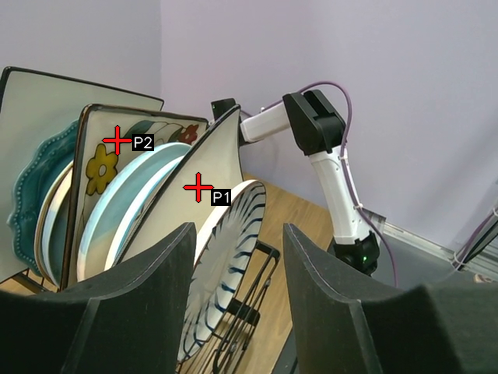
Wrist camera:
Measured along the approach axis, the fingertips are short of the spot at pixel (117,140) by fourteen centimetres.
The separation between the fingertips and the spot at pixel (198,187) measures fourteen centimetres.
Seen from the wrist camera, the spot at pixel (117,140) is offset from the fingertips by twelve centimetres left.
